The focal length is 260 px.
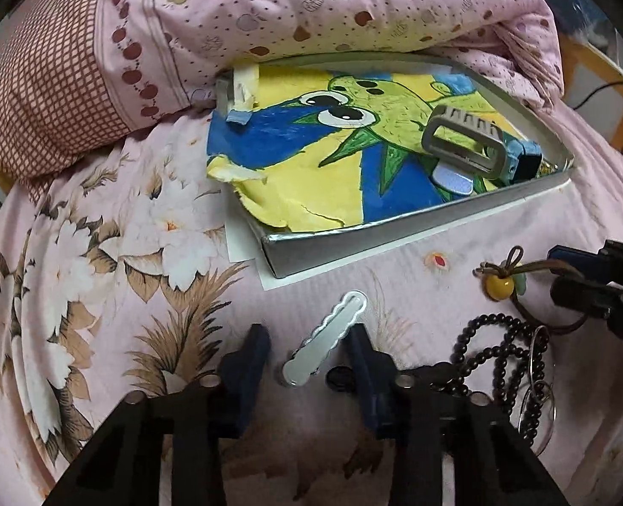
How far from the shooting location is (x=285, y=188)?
162 millimetres

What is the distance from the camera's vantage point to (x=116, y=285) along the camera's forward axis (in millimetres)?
126

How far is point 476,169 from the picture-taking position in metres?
0.146

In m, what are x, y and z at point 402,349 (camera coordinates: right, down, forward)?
(0.042, 0.043, 0.108)

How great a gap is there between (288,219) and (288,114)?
13.1 centimetres

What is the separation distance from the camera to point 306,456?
0.083 meters

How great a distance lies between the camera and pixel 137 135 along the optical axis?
0.218m

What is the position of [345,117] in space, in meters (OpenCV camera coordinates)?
(0.031, -0.122, 0.211)

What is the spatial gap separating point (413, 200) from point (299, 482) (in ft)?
0.548

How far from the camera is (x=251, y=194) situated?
0.111 meters

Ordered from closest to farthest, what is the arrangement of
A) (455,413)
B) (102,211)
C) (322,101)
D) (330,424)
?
(455,413) → (330,424) → (102,211) → (322,101)

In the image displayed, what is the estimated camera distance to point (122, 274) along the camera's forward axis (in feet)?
0.422

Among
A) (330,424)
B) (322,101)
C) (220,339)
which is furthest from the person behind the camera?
(322,101)

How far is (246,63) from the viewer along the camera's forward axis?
0.207 meters

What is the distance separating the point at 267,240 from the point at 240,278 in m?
0.038

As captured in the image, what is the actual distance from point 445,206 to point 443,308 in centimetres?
5.2

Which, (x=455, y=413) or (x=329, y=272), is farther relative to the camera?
(x=329, y=272)

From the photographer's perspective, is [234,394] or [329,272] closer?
[234,394]

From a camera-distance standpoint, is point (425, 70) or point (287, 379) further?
point (425, 70)

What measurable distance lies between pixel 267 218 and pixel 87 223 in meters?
0.180

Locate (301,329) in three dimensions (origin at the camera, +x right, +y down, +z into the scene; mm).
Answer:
(-5, 35, 116)

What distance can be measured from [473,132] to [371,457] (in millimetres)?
180

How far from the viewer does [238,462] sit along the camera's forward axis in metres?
0.080
